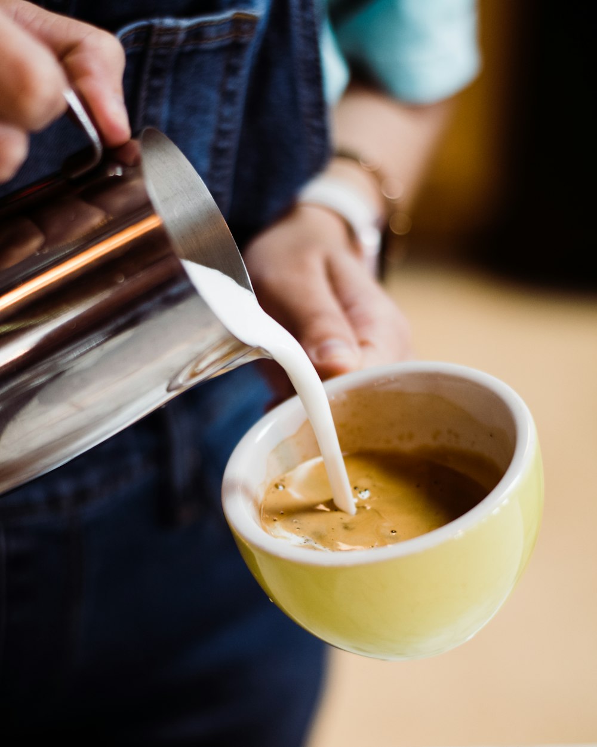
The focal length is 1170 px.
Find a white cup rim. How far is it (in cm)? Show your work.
Pixel: (403, 547)
Edge pixels: (224, 513), (534, 426)
Size in pixels = √((534 - 224)² + (513 - 426)²) = 322 px
Real size ≈ 9.4 cm
Depth = focal length × real size / size in pixels = 1170 × 9.4 / 322 = 34.2 cm
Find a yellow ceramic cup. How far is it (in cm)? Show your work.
Pixel: (415, 568)
Edge pixels: (283, 609), (525, 405)
Size in pixels = √((525 - 283)² + (609 - 405)²) = 317 px
Real size ≈ 9.3 cm
Depth = focal length × real size / size in pixels = 1170 × 9.3 / 317 = 34.3 cm
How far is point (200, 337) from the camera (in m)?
0.31
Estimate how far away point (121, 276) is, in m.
0.31
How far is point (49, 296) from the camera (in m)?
0.31
